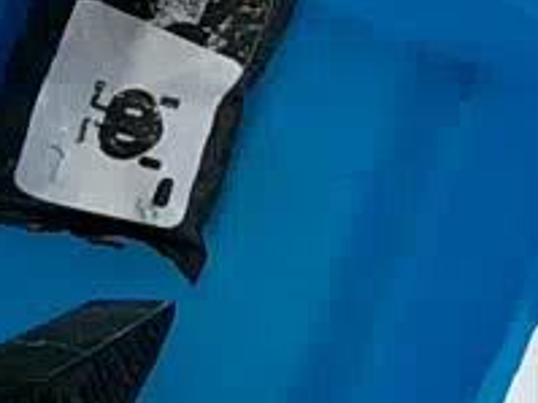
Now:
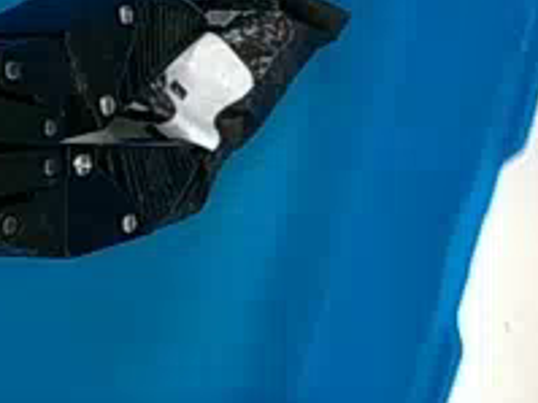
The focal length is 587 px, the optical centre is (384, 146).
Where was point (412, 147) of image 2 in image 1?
[447, 289]
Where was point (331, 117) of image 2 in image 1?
[369, 247]
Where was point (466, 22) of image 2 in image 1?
[512, 173]
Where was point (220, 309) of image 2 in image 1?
out of view
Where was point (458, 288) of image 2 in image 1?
out of view
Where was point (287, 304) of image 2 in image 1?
out of view
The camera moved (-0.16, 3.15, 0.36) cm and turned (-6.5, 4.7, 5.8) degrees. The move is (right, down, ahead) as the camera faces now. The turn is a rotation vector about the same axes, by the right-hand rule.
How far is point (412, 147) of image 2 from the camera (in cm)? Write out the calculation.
In image 1: (447, 289)
Lens distortion: small
With the camera's turn undone = (447, 289) rotated by (6.5, -4.7, -5.8) degrees = (408, 215)
Parallax in y = 215 - 147 = 68 px
Pixels from centre = 215 - 146 = 69 px
Depth = (focal length * move down - pixels from centre * move ahead) / parallax = (587 * 3.15 - 69 * 0.36) / 68 = (1849.05 - 24.84) / 68 = 1824.21 / 68 = 26.8 cm
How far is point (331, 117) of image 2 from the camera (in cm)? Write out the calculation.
In image 1: (369, 247)
Lens distortion: small
With the camera's turn undone = (369, 247) rotated by (6.5, -4.7, -5.8) degrees = (328, 183)
Parallax in y = 183 - 117 = 66 px
Pixels from centre = 183 - 146 = 37 px
Depth = (focal length * move down - pixels from centre * move ahead) / parallax = (587 * 3.15 - 37 * 0.36) / 66 = (1849.05 - 13.32) / 66 = 1835.73 / 66 = 27.8 cm
